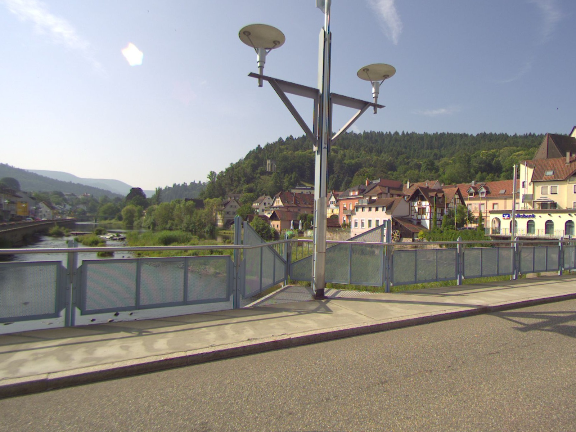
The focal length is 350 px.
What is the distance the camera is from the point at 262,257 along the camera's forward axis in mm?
6790

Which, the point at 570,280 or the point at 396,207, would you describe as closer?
the point at 570,280

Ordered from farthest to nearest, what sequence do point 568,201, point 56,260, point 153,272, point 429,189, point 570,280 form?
point 429,189
point 568,201
point 570,280
point 153,272
point 56,260

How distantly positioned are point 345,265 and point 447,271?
2625 mm

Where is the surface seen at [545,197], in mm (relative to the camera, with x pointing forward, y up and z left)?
(59453, 3108, -45578)

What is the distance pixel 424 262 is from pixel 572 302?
2.82m

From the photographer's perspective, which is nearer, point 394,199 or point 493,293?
point 493,293

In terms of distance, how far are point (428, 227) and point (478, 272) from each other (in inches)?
2439

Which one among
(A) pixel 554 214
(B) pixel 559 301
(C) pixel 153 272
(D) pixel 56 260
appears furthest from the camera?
(A) pixel 554 214

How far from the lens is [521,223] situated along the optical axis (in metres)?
52.1

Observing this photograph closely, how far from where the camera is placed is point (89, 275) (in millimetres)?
5046

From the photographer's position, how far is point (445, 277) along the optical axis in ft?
26.5

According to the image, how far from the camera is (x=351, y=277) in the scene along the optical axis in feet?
24.3

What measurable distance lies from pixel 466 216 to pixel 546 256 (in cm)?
7168

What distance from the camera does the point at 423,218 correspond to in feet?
243

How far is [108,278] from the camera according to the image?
516 cm

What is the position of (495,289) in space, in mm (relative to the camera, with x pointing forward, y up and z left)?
(7201, -1506, -4405)

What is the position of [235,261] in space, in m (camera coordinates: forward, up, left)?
(5.87, -0.72, 0.85)

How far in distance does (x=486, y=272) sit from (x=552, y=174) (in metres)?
66.2

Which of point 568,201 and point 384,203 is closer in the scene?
point 568,201

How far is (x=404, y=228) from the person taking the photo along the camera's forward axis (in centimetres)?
7099

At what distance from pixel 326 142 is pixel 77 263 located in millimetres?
4437

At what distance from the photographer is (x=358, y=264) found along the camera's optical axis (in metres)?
7.46
